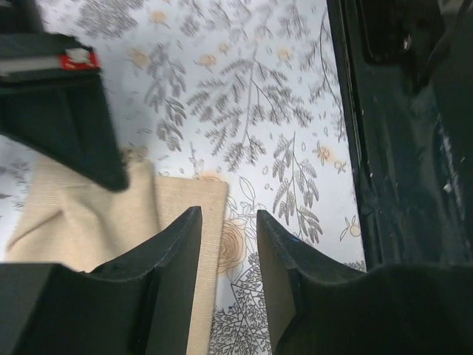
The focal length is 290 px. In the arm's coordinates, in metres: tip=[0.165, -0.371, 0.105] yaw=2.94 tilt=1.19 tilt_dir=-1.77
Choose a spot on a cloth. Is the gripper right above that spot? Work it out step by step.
Cloth: pixel (77, 225)
Where the gripper would land: (230, 234)
Gap right in the picture ≈ -0.103 m
Gap up in the picture ≈ 0.003 m
Picture right, in the arm's axes = (cos(yaw), sin(yaw)) = (cos(2.94), sin(2.94)) = (-0.980, 0.200)
Picture up, in the arm's axes = (-sin(yaw), cos(yaw)) = (-0.200, -0.980)
Move = gap right · picture right + gap up · picture up = -0.103 · (-0.980, 0.200) + 0.003 · (-0.200, -0.980) = (0.100, -0.024) m
Target = tip + move = (0.165, -0.371) + (0.100, -0.024) = (0.265, -0.395) m
Length of the move = √(0.100² + (-0.024)²) = 0.103 m
Lined up (within 0.02 m)? 0.103 ≥ 0.02, so no
